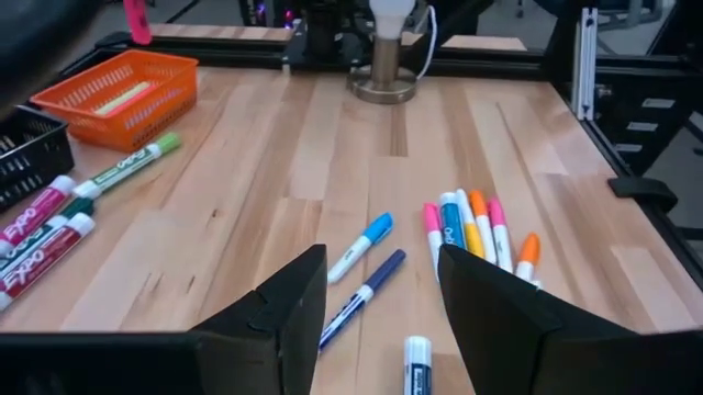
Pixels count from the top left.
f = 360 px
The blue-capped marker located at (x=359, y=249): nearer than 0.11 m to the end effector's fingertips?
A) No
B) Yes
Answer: A
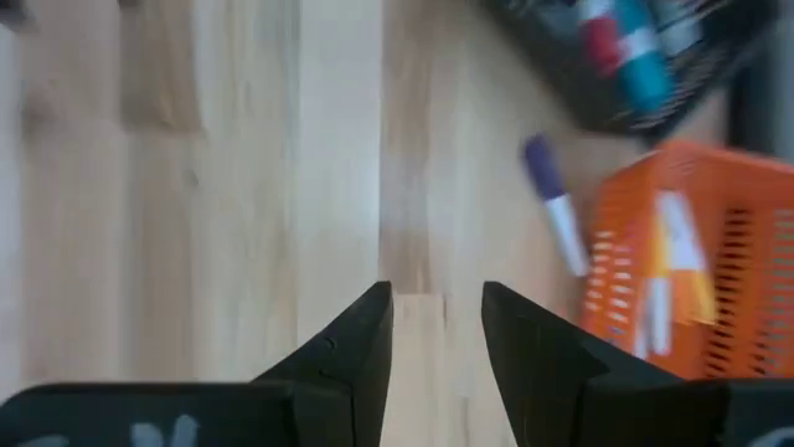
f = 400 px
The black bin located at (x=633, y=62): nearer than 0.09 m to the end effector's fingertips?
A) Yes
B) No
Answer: B
